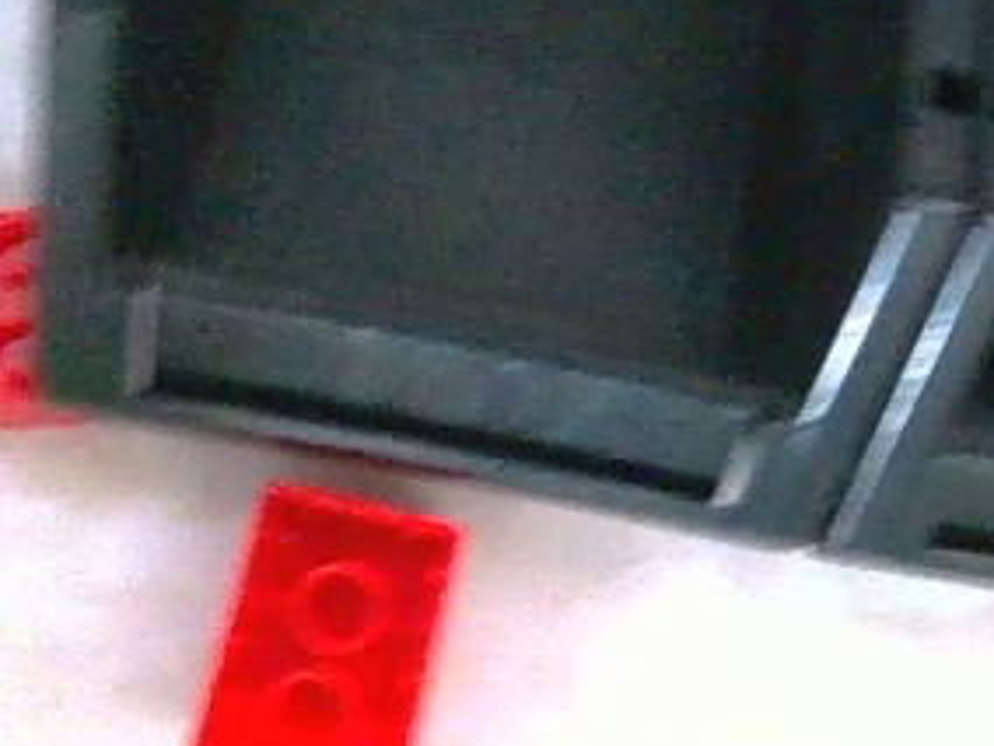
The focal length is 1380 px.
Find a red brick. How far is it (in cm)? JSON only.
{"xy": [320, 660], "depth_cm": 20.6}
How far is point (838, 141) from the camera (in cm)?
21.7
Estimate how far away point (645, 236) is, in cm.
25.4
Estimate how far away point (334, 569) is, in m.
0.208
